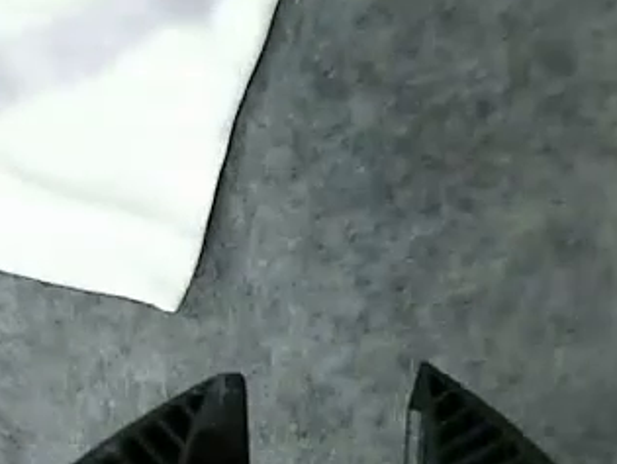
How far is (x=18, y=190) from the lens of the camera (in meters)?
0.19

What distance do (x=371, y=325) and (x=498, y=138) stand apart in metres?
0.05

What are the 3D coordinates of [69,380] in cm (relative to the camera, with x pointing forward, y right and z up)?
(19.5, -5.3, -3.3)

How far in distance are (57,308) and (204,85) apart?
5.9 cm

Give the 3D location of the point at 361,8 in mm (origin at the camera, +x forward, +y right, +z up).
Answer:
(197, 12, 49)

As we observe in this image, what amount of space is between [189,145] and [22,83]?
38 mm

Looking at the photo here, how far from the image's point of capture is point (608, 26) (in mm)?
200

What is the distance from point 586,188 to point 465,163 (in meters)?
0.03

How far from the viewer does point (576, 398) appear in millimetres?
202

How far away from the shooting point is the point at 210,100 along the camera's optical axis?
0.19 m

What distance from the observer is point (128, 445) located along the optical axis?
116 mm

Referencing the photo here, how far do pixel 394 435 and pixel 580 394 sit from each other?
4.3 centimetres

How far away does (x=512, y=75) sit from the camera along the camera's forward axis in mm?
199

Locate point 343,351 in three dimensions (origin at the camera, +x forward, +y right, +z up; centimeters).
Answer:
(19.8, 0.8, -2.7)

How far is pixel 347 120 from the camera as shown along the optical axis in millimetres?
197

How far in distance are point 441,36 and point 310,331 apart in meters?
0.07

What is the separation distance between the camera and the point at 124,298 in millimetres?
194

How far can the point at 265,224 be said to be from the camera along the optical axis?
19.6 centimetres
